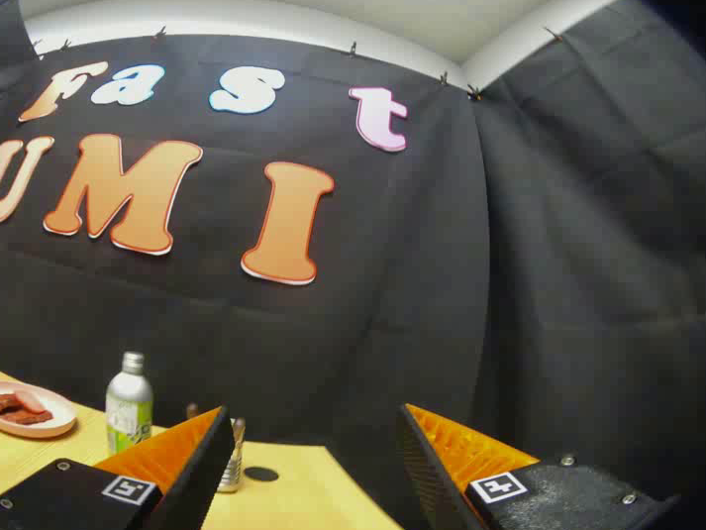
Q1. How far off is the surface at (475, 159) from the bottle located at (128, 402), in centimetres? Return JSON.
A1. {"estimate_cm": 109.5}

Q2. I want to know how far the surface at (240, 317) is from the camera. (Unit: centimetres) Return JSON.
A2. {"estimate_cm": 65.4}

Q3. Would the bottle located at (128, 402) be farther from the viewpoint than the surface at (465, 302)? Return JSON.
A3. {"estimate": false}

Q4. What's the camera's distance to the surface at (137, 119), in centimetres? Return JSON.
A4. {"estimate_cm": 66.4}

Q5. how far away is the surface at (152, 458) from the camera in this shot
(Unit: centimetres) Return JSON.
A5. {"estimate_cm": 7.8}

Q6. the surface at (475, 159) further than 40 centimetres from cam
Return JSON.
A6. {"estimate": true}

